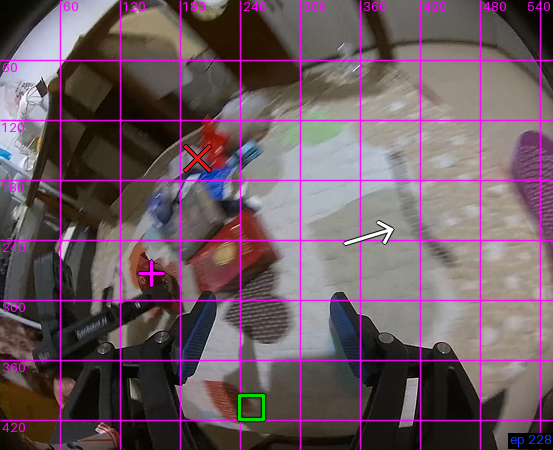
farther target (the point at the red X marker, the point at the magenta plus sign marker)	the point at the red X marker
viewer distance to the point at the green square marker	14.5 centimeters
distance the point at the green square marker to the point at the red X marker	30.7 centimeters
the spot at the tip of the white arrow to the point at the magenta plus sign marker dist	24.5 centimeters
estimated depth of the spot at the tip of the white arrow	14.6 centimeters
